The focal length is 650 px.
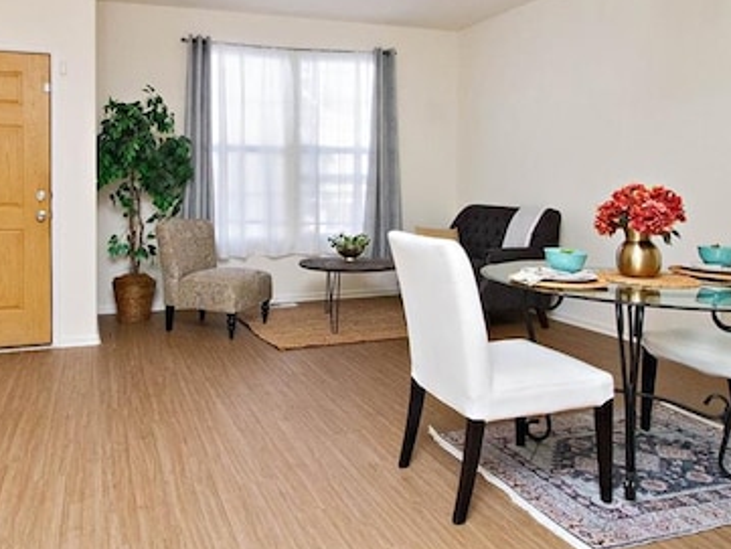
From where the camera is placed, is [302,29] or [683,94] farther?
[302,29]

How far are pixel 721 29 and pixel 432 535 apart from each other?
11.5 ft

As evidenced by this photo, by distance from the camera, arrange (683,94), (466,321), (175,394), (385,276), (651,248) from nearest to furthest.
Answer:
(466,321), (651,248), (175,394), (683,94), (385,276)

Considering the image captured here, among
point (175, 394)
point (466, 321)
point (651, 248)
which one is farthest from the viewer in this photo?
point (175, 394)

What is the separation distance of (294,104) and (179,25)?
1.23 m

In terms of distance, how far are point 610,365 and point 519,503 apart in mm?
2070

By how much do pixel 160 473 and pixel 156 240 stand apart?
9.48 feet

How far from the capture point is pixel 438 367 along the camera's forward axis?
2350 mm

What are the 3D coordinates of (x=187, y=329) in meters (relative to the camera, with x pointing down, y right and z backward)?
(0.42, -1.39, -5.00)

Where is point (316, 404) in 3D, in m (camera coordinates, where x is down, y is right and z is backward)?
(0.65, -0.26, -3.38)

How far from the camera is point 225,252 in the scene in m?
5.78

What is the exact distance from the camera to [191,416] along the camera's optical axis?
10.3 feet

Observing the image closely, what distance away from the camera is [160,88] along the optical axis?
546 cm

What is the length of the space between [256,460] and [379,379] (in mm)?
1292

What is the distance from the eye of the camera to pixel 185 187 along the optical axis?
5496 mm

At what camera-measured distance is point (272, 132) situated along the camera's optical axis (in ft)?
19.2

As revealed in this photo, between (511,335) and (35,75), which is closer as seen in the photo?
(35,75)

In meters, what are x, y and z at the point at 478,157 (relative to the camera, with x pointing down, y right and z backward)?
(-1.15, 1.08, -6.39)

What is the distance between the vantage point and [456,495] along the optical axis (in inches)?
93.3

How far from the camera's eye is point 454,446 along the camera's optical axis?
2.83 meters

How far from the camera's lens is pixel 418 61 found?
6.44 m

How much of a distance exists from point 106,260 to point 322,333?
2046mm

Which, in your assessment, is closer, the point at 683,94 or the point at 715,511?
the point at 715,511
